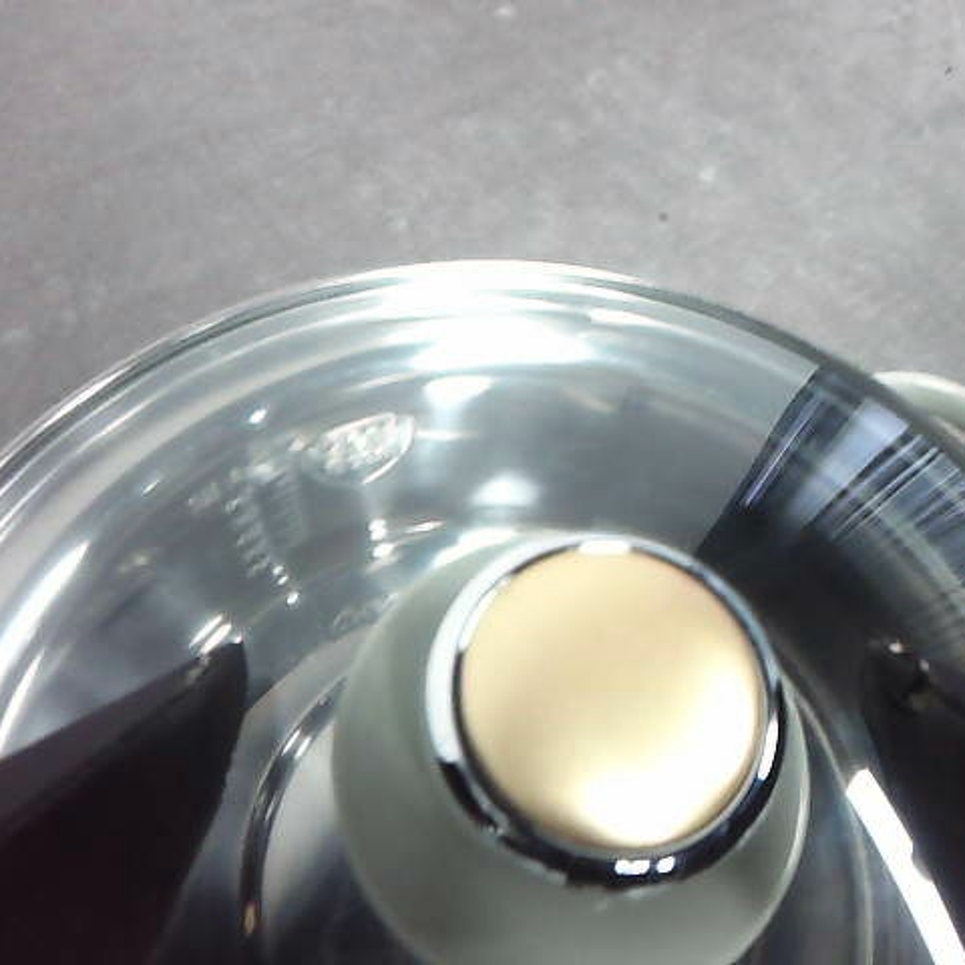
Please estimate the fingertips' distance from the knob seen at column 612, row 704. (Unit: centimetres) 1.9
